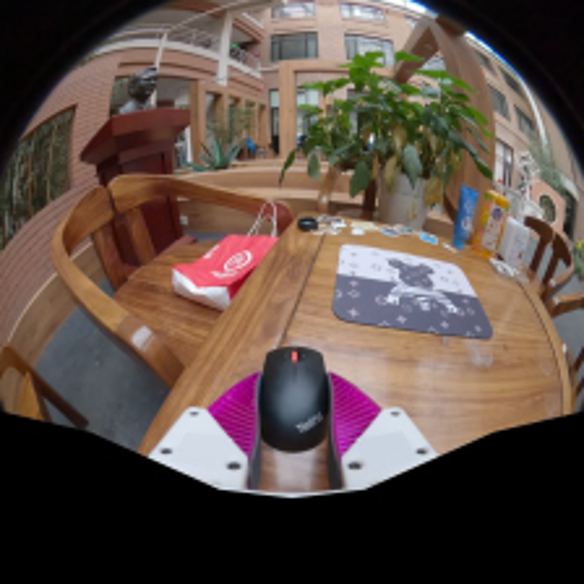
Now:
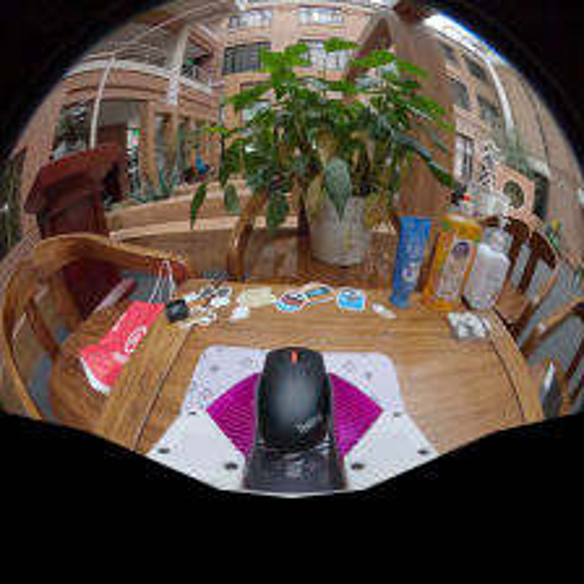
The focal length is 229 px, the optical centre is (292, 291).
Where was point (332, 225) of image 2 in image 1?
[400, 198]
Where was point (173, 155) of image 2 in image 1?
[224, 132]
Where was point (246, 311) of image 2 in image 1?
[361, 231]
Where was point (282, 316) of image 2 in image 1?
[387, 239]
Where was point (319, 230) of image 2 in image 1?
[389, 201]
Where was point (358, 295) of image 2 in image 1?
[431, 237]
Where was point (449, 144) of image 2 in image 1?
[491, 148]
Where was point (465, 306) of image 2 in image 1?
[500, 259]
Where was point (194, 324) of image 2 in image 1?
[325, 233]
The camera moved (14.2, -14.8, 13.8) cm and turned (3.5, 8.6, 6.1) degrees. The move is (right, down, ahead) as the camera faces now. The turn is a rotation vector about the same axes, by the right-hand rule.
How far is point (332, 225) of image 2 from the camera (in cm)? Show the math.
In image 1: (400, 198)
Lens distortion: too large to triangulate
Depth by eye: about 73.6 cm
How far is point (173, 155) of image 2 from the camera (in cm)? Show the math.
In image 1: (224, 132)
Lens distortion: too large to triangulate
Depth by eye: about 460.7 cm
